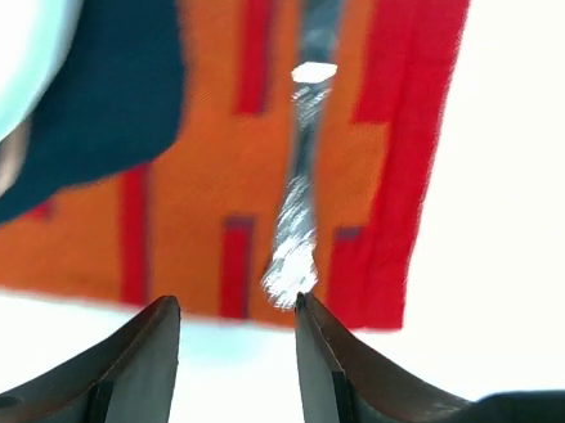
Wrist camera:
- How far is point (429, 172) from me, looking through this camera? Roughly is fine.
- Around 0.24 m.
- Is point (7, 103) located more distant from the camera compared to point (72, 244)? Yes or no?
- no
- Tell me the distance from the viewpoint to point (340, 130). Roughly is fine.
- 0.23 m from the camera.
